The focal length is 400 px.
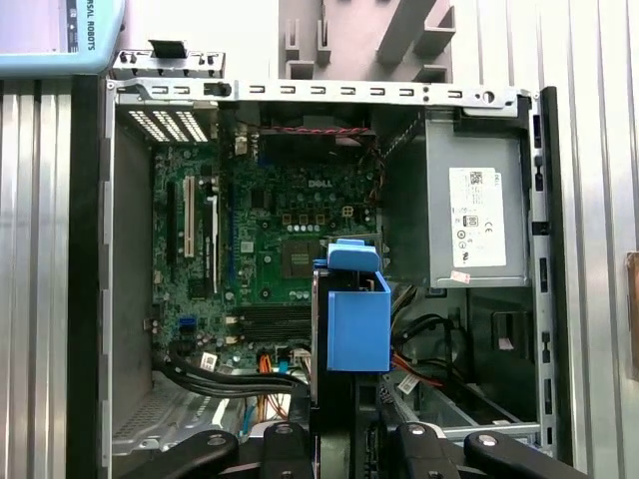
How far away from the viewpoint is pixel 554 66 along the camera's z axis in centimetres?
49.0

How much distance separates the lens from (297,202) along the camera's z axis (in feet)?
1.436

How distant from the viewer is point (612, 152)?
489mm

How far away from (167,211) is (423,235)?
10.58 inches

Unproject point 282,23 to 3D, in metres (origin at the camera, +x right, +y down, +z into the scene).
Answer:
(-0.044, -0.258, 0.457)

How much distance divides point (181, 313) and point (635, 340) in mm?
537

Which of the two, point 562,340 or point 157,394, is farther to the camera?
point 157,394

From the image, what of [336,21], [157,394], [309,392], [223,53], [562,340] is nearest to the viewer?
[309,392]

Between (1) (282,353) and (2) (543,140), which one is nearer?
(2) (543,140)

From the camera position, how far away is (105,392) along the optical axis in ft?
0.881

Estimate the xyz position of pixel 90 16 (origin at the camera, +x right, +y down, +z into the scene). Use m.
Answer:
(-0.243, -0.241, 0.413)

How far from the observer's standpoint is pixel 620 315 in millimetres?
481

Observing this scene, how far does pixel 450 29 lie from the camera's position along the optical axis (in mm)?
433

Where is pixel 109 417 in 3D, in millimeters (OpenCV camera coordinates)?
(-145, 120, 269)

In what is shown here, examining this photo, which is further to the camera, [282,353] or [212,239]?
[282,353]

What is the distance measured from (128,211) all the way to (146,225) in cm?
4.8

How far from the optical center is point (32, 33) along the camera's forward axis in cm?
41.6

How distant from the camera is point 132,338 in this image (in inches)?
14.63

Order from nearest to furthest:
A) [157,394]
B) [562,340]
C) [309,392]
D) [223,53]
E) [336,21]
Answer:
[309,392]
[562,340]
[223,53]
[157,394]
[336,21]

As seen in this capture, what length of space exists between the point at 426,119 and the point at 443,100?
0.019 m

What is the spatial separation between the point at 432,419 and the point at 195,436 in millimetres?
347

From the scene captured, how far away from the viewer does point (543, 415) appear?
29.4cm

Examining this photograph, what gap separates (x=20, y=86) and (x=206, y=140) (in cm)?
22.7
